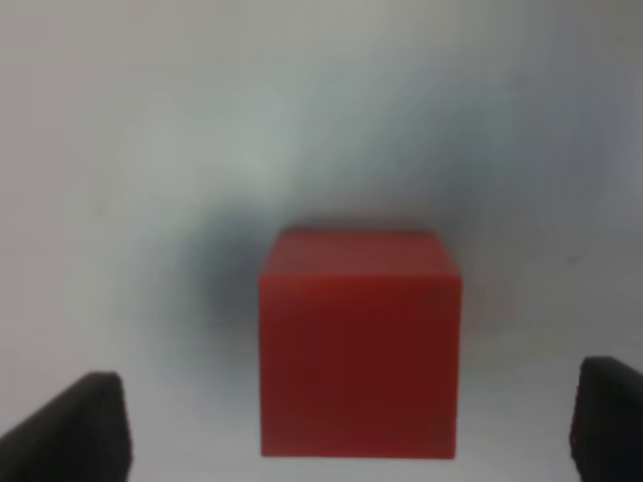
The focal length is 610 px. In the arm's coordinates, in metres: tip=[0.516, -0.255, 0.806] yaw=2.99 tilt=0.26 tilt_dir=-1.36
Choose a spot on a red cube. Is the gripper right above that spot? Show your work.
Red cube: pixel (358, 341)
Spot straight below the gripper: (337, 386)
Offset right in the picture ≈ 0.004 m
Offset up in the picture ≈ 0.009 m
Picture right, in the arm's axes = (cos(yaw), sin(yaw)) = (cos(2.99), sin(2.99)) = (-0.989, 0.151)
Picture up, in the arm's axes = (-sin(yaw), cos(yaw)) = (-0.151, -0.989)
Move = offset right × picture right + offset up × picture up = 0.004 × (-0.989, 0.151) + 0.009 × (-0.151, -0.989) = (-0.005, -0.008) m
Target = tip + move = (0.516, -0.255) + (-0.005, -0.008) = (0.511, -0.263) m
Length of the move = √((-0.005)² + (-0.008)²) = 0.009 m
Lined up (within 0.02 m)? 0.009 < 0.02, so yes
